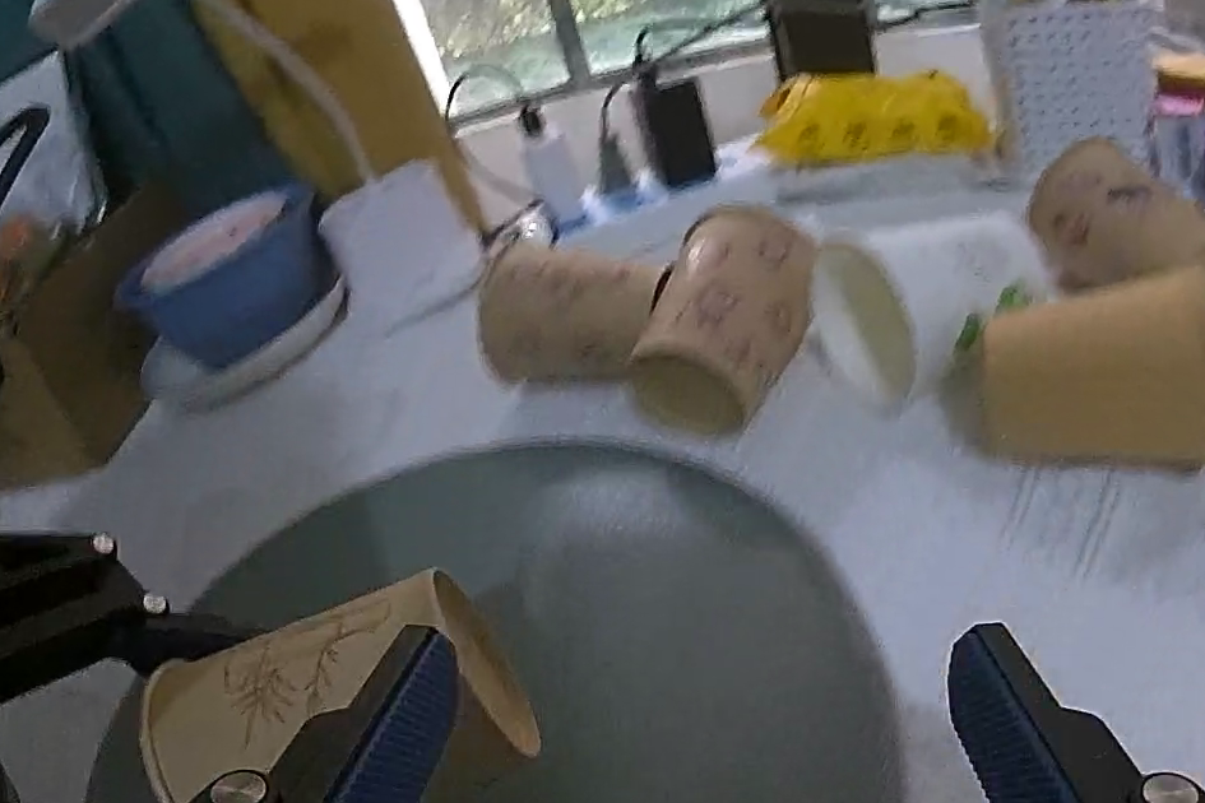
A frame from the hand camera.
i need the depth for the white basket
I need it in m. Roughly is fine. Return JSON.
Answer: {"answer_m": 0.38}
How wide is the white cup located at (902,297) from the gripper's point of view? I need it in m. Roughly is fine. Return JSON.
Answer: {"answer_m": 0.06}
Range to the white cup located at (902,297)? I need it in m. Roughly is fine. Return JSON.
Answer: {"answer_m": 0.27}
